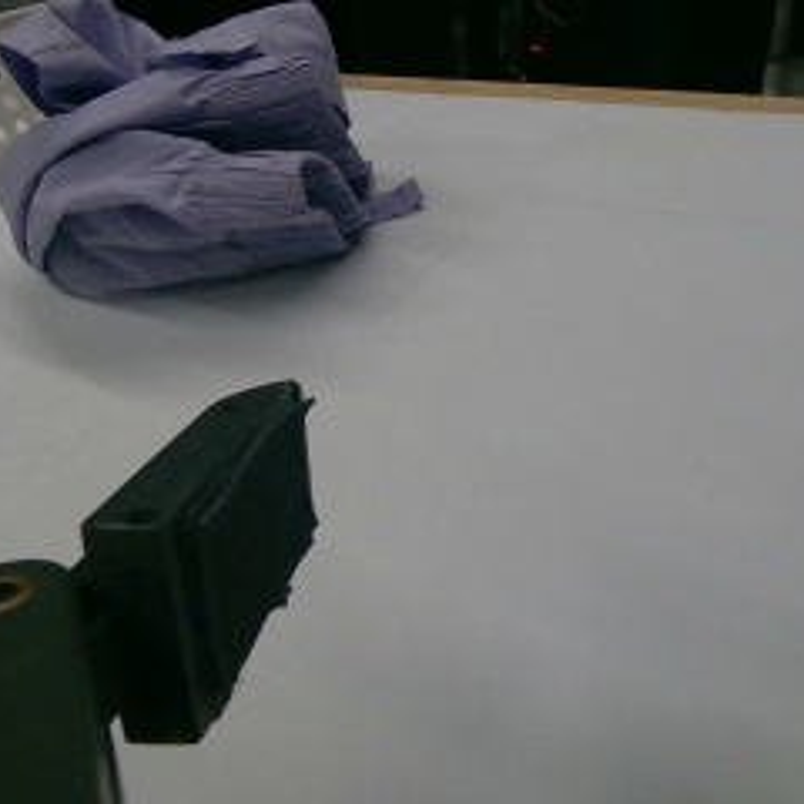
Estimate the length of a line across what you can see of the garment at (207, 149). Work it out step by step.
Actual span ≈ 14.6 cm
Opposite edges: (11, 149), (356, 149)
Span in pixels = 356 − 11 = 345 px
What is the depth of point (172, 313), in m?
0.296
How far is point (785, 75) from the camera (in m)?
1.579
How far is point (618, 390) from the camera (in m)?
0.236
